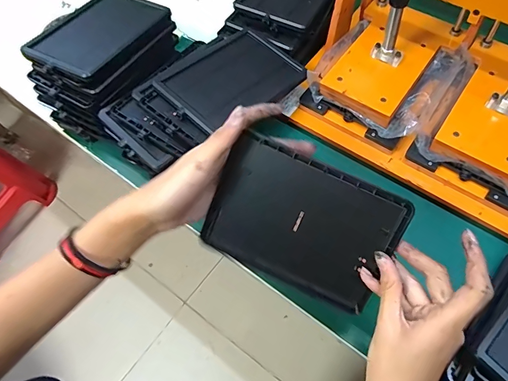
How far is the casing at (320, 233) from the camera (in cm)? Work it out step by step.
Opposite edges: (221, 172), (393, 251)
Real span ≈ 17.0 cm
Span in the image = √((393 − 221)² + (251 − 172)²) = 189 px
Focal length ≈ 370 px
Depth = focal length × real span / span in the image = 370 × 17.0 / 189 = 33.3 cm
